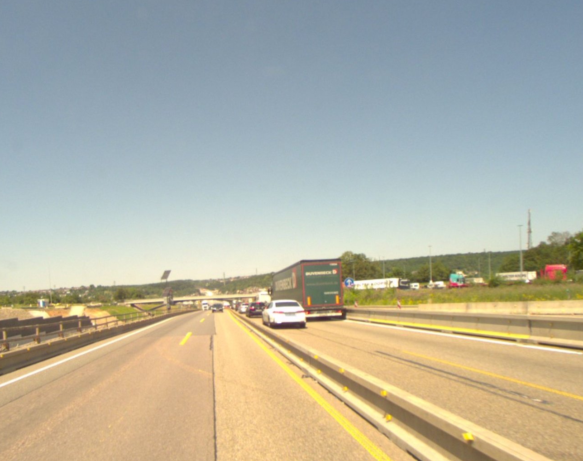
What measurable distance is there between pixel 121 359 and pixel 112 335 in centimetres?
922

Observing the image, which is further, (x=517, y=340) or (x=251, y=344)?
(x=251, y=344)

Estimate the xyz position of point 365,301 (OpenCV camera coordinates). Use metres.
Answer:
(9.04, 9.26, 55.22)

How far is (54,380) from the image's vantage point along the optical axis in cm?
812

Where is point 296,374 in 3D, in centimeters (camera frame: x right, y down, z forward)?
(9, 309, 871)

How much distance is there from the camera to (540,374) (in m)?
8.74

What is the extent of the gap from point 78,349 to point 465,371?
1262 cm

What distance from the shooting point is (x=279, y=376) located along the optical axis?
845 cm

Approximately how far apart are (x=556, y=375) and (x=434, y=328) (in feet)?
29.9

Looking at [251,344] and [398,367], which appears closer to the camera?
[398,367]

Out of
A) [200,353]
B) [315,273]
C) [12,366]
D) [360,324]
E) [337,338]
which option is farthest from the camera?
[315,273]

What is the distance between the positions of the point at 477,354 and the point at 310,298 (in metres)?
14.5

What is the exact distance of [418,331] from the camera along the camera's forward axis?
727 inches

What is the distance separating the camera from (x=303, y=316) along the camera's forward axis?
65.9 ft

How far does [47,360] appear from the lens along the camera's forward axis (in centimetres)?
1107

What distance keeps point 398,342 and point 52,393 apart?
1127 cm

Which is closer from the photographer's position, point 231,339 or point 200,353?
point 200,353

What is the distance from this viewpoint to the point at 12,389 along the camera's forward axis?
7.30 meters

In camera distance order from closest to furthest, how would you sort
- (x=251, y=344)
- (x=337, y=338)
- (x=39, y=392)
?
(x=39, y=392), (x=251, y=344), (x=337, y=338)

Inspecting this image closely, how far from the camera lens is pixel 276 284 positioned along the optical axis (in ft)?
124

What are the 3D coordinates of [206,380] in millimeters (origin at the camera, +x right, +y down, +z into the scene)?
(-1798, 3092, 8117)

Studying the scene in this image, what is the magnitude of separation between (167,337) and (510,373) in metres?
13.8

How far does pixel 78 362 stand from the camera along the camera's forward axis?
1082cm
